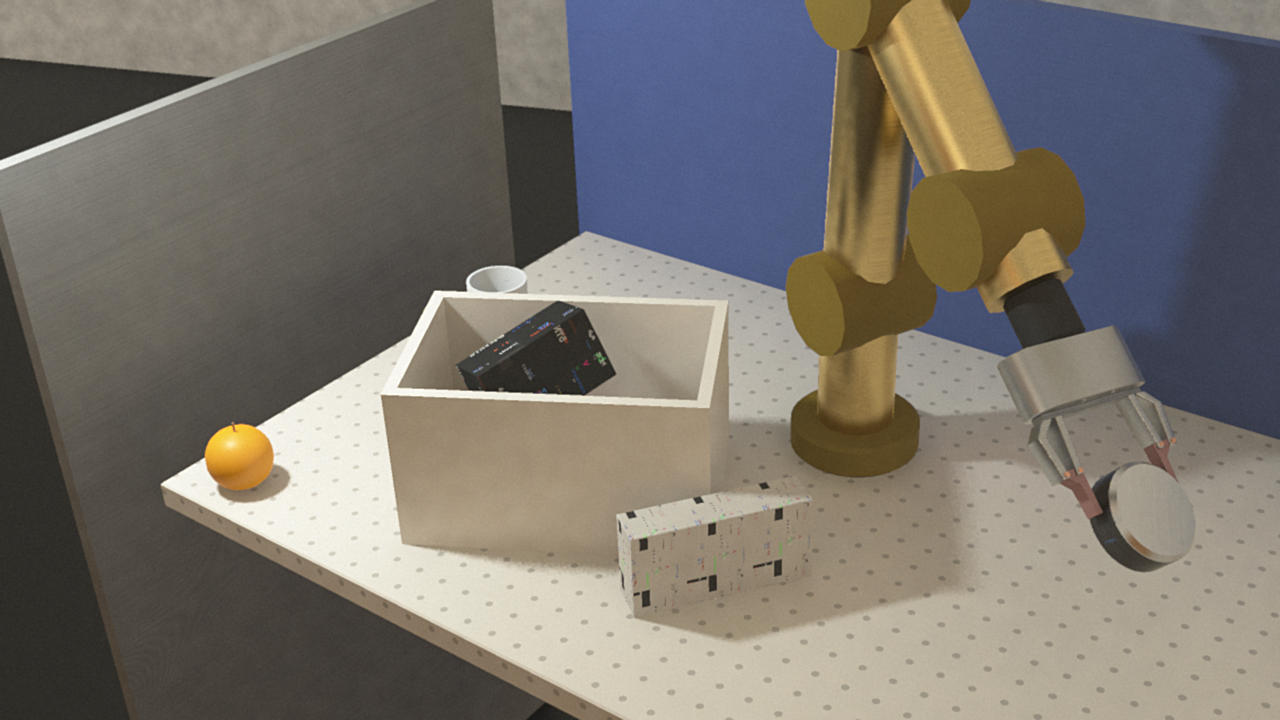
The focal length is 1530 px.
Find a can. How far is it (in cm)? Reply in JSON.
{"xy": [1143, 517], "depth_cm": 120.9}
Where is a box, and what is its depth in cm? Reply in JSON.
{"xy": [715, 545], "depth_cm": 136.3}
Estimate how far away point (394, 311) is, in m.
2.029
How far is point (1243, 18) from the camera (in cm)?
416.8
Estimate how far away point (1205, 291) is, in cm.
156.0
